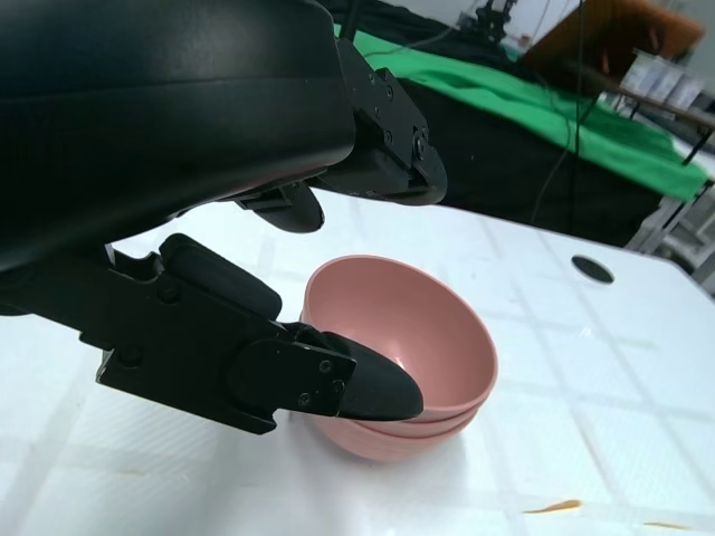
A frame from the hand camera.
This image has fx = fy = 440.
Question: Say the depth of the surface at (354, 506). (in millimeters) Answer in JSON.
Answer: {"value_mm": 244}

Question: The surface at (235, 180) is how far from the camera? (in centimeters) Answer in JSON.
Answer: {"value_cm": 7.3}

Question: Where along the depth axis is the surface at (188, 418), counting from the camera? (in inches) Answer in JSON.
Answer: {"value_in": 10.1}

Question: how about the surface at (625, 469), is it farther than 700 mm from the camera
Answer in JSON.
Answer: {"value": false}

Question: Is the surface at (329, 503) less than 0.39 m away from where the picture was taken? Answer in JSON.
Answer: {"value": true}

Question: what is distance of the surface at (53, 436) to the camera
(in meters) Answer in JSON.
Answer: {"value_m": 0.228}

